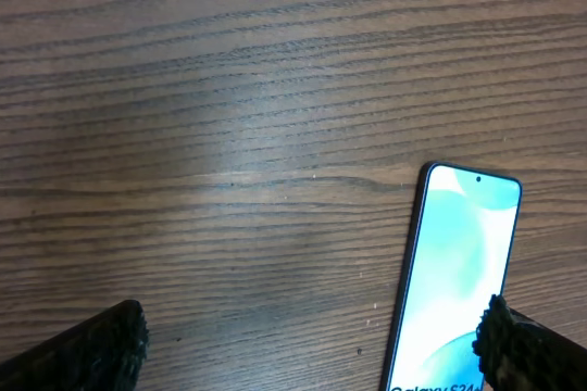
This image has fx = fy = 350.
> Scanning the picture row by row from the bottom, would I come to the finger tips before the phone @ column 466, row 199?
yes
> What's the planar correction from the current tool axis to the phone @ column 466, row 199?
right by 9.1 centimeters and down by 2.5 centimeters
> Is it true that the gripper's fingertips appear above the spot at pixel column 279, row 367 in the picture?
yes
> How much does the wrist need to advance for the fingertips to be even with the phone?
12.4 centimeters
